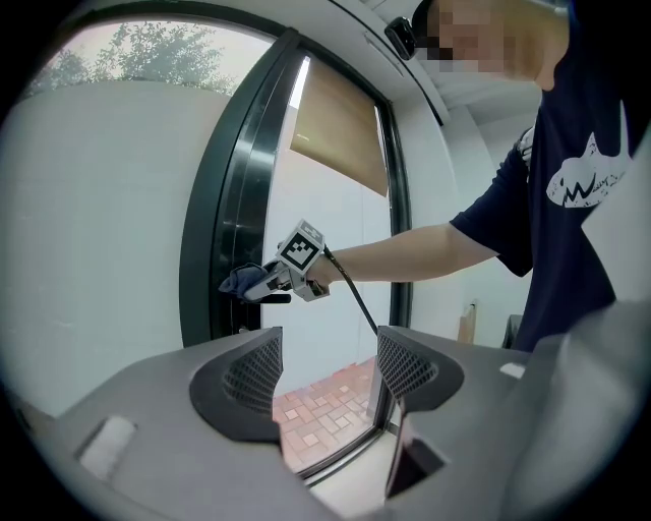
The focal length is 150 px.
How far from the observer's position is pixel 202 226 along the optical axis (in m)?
0.27

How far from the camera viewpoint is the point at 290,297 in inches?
14.79

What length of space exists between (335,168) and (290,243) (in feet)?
1.54

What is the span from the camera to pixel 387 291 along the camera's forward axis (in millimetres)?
770

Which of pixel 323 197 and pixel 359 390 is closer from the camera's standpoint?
pixel 323 197

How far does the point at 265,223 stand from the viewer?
411 mm

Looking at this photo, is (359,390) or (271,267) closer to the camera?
(271,267)

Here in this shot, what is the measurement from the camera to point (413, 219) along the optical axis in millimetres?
840

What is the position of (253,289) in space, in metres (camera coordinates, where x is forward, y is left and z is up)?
(0.296, 0.151, -0.065)

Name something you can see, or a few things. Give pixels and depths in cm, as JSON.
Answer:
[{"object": "cloth", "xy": [245, 279], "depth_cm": 29.8}]

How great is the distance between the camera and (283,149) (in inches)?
17.60

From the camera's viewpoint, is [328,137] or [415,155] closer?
[328,137]

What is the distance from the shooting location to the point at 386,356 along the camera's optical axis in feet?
0.27

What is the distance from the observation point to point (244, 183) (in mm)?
345

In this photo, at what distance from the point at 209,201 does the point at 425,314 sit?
1.05 metres

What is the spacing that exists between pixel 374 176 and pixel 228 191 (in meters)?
0.69

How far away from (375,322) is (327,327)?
0.988ft

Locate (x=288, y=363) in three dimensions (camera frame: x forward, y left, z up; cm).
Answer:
(42.4, 12.3, -33.6)
